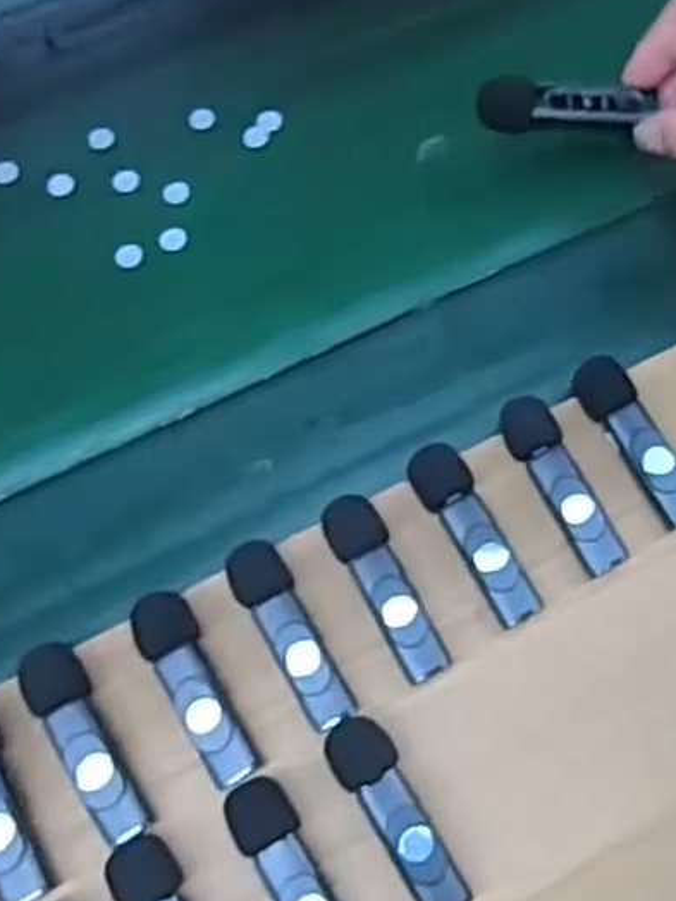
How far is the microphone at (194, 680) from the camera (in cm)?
33.8
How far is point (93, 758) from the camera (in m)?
0.324
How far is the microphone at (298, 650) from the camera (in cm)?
34.5
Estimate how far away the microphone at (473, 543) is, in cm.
35.8
